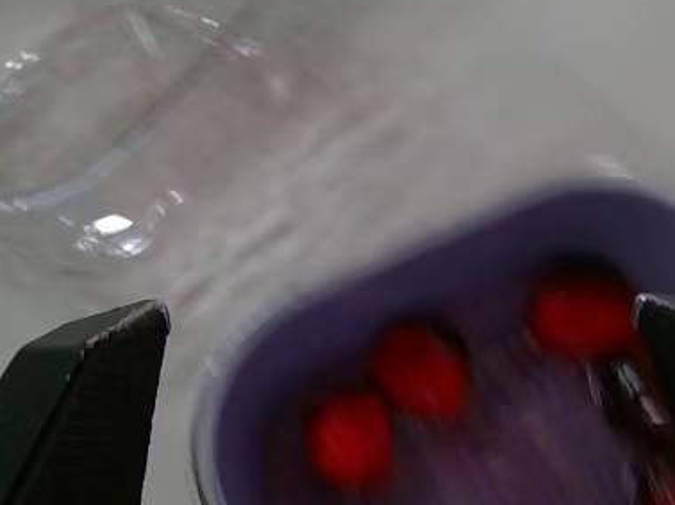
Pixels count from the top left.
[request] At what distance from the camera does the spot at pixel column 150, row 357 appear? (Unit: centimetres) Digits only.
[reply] 9.4
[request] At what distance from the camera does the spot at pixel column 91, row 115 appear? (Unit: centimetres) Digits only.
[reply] 31.0
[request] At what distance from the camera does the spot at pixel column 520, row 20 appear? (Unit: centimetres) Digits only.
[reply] 30.6
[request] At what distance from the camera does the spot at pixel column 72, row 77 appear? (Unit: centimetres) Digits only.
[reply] 31.9
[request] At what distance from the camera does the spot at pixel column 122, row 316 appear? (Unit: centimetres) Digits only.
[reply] 8.8
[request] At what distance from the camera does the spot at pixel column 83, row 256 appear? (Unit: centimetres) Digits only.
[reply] 28.2
